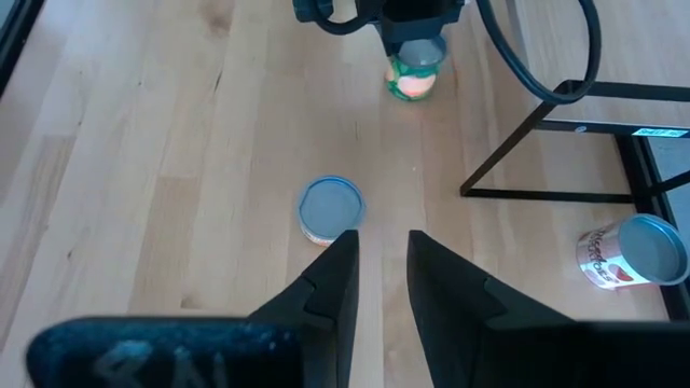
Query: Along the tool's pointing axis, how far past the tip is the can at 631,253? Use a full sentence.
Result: The forward offset of the can at 631,253 from the gripper's fingertips along the tool axis is 17.5 cm.
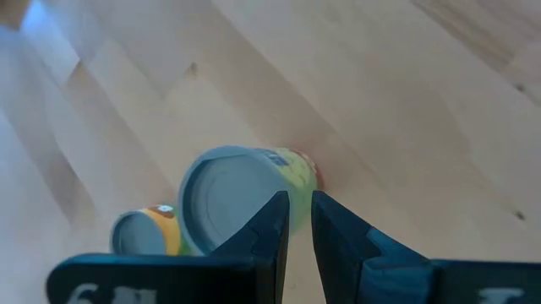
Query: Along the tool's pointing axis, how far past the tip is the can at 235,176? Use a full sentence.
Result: The forward offset of the can at 235,176 from the gripper's fingertips along the tool axis is 3.3 cm.
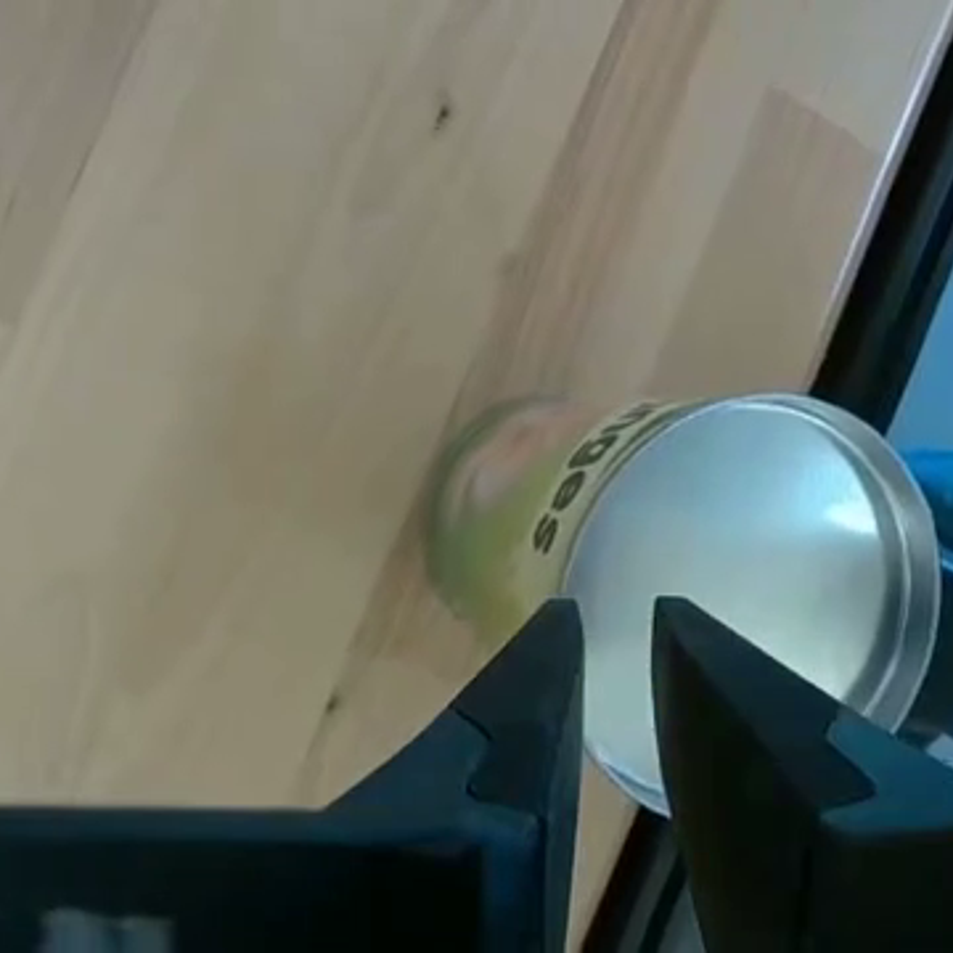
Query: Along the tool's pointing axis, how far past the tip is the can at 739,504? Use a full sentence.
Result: The forward offset of the can at 739,504 from the gripper's fingertips along the tool axis is 2.7 cm.
